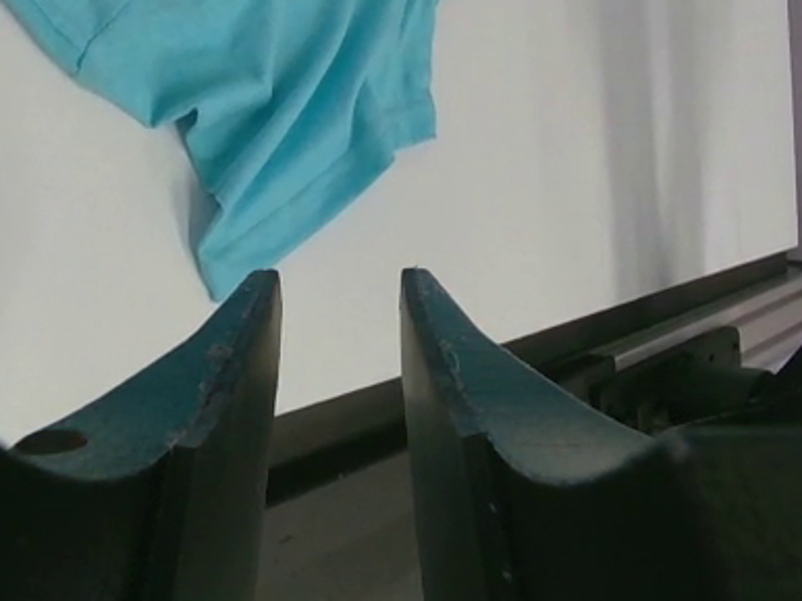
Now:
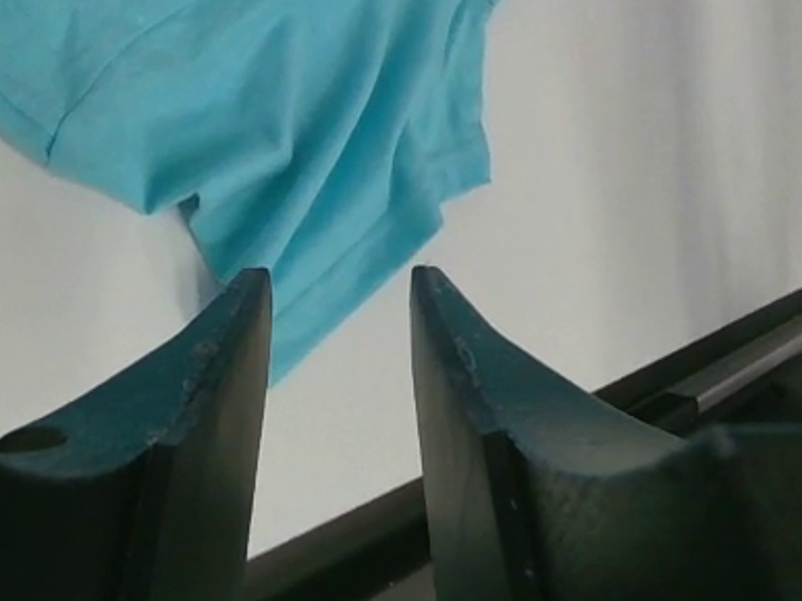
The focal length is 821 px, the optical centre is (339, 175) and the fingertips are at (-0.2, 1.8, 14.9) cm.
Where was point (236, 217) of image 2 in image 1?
[223, 140]
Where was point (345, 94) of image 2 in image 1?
[317, 49]
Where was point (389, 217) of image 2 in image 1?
[350, 154]
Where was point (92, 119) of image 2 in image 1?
[113, 43]
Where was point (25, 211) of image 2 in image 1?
[56, 112]
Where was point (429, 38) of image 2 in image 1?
[387, 12]
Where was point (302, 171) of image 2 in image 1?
[279, 107]
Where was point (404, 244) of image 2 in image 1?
[362, 176]
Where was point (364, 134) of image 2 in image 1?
[331, 83]
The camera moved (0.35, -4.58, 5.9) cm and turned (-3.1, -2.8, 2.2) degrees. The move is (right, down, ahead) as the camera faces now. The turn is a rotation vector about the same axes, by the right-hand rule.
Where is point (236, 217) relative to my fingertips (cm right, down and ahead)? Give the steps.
Match in image 1: (223, 140)
Lens distortion: small
Corrected for the turn = (223, 140) rotated by (3.1, 2.8, -2.2) degrees = (261, 99)
Shift in y = 99 - 217 = -118 px
Pixels from centre = 99 - 175 = -76 px
Depth = (focal length · move down - pixels from centre · move ahead) / shift = (821 · (-4.58) - (-76) · 5.9) / (-118) = (-3760.18 - (-448.4)) / (-118) = -3311.78 / (-118) = 28.1 cm
Right of the camera = (x - centre x) · depth / focal length = (236 - 339) · 28.1 / 821 = -3.5 cm
Down from the camera = (y - centre y) · depth / focal length = (217 - 175) · 28.1 / 821 = 1.4 cm
Offset = (right, down, depth) - fingertips = (-3.5, 1.4, 28.1) - (-0.2, 1.8, 14.9) = (-3.3, -0.4, 13.2) cm
Would the fingertips close on that exact spot? no
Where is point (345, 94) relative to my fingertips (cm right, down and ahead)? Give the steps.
Match in image 1: (317, 49)
Lens distortion: small
Corrected for the turn = (317, 49) rotated by (3.1, 2.8, -2.2) degrees = (351, 3)
Shift in y = 3 - 94 = -91 px
Pixels from centre = 3 - 175 = -172 px
Depth = (focal length · move down - pixels from centre · move ahead) / shift = (821 · (-4.58) - (-172) · 5.9) / (-91) = (-3760.18 - (-1014.8)) / (-91) = -2745.38 / (-91) = 30.2 cm
Right of the camera = (x - centre x) · depth / focal length = (345 - 339) · 30.2 / 821 = 0.2 cm
Down from the camera = (y - centre y) · depth / focal length = (94 - 175) · 30.2 / 821 = -3.0 cm
Offset = (right, down, depth) - fingertips = (0.2, -3.0, 30.2) - (-0.2, 1.8, 14.9) = (0.4, -4.8, 15.3) cm
Would the fingertips close on that exact spot? no
